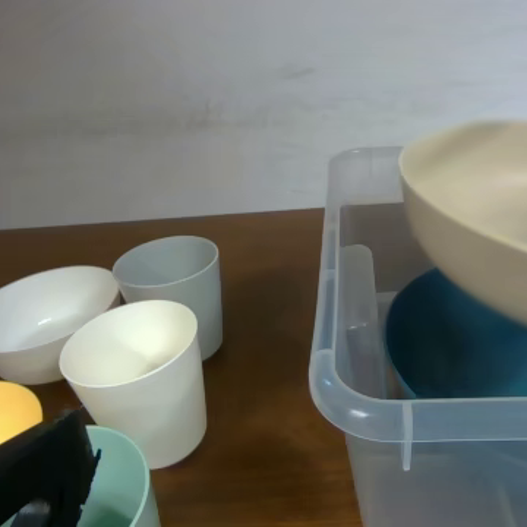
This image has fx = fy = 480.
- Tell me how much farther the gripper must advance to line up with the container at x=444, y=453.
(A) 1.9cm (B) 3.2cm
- (A) 1.9cm
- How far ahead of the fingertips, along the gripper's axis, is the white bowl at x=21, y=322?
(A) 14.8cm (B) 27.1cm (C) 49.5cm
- (B) 27.1cm
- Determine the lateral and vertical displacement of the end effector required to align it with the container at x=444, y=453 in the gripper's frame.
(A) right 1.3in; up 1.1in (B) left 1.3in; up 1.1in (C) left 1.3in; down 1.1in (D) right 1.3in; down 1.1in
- (D) right 1.3in; down 1.1in
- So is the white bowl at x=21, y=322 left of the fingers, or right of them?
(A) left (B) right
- (A) left
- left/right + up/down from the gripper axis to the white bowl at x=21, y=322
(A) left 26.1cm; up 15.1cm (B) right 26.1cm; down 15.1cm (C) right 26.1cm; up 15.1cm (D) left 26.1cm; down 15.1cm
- (D) left 26.1cm; down 15.1cm
